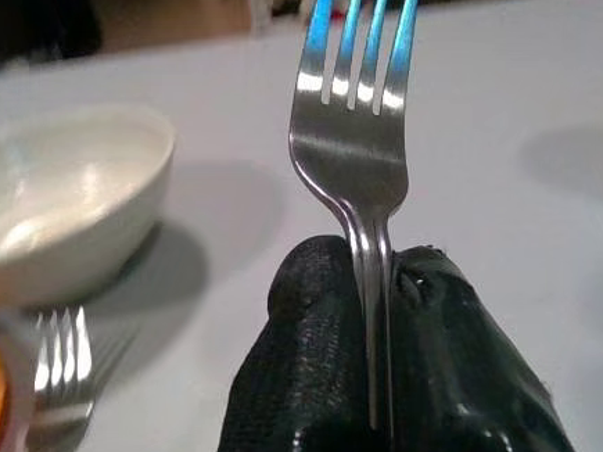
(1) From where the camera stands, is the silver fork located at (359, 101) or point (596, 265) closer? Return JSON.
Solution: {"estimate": "silver fork located at (359, 101)"}
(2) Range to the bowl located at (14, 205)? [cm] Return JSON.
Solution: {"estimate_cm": 33.3}
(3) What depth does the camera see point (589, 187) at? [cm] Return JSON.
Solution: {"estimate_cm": 29.8}
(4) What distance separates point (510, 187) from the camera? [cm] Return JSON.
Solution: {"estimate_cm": 31.1}
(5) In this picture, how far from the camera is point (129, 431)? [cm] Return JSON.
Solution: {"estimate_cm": 22.0}
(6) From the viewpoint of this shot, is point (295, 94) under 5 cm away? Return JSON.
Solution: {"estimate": false}
